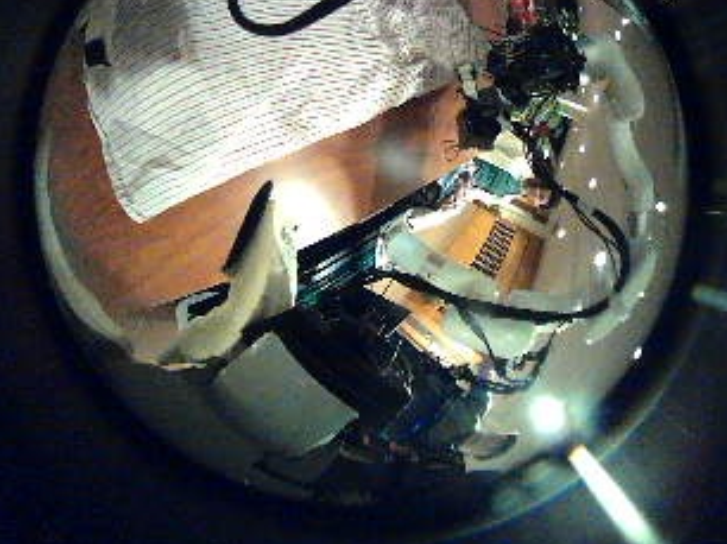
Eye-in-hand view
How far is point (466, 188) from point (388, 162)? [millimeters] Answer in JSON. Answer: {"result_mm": 959}
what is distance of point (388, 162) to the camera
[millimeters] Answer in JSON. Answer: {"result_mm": 230}
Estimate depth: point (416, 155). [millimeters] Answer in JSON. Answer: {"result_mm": 263}
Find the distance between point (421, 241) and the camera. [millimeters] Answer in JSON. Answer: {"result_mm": 477}
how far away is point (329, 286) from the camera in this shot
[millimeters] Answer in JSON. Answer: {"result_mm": 465}
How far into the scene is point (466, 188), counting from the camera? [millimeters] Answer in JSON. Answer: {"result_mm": 922}
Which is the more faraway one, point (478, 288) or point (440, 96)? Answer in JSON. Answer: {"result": "point (478, 288)"}
